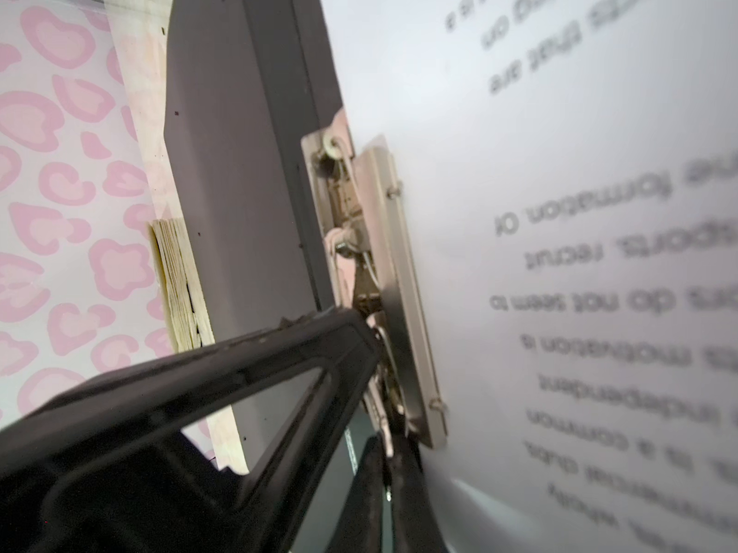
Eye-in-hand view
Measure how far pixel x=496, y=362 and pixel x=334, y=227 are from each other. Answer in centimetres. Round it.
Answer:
Approx. 6 centimeters
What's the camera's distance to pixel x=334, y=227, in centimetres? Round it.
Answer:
Approx. 10 centimeters
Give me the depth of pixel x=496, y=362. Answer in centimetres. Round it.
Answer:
Approx. 7 centimeters
